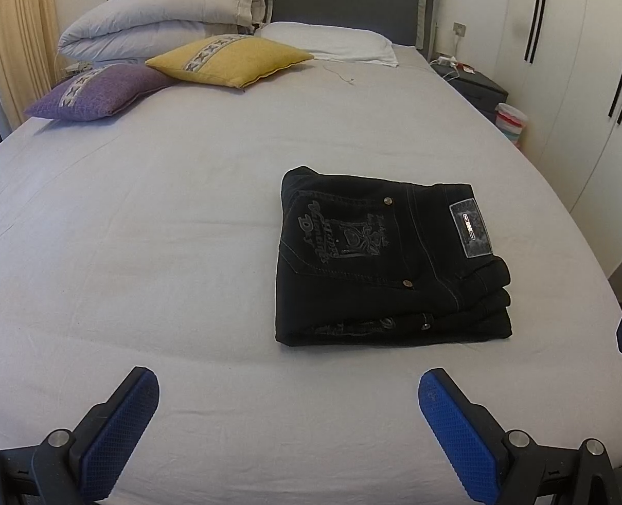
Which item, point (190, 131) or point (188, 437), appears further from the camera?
point (190, 131)

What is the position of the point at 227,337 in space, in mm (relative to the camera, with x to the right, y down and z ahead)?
(-68, 69, 246)

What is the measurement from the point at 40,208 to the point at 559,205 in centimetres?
90.4

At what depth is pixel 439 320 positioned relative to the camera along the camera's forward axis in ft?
0.803

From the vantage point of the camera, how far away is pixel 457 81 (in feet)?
4.920

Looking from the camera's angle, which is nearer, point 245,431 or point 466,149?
point 245,431

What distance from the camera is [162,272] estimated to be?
296 millimetres

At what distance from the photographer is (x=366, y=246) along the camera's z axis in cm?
29.9

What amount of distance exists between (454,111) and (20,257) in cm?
98.5

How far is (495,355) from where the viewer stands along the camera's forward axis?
9.51 inches

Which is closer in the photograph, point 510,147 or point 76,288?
point 76,288

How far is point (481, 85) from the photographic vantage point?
4.932ft

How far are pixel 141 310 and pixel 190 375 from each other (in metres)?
0.088

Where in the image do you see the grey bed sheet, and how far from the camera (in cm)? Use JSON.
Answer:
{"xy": [143, 257], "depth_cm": 31.0}

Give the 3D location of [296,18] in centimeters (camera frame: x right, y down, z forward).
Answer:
(-5.9, -135.3, 146.4)

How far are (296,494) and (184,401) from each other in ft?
0.343

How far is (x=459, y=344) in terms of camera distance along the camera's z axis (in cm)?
24.9

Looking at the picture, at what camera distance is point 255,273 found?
30.0cm
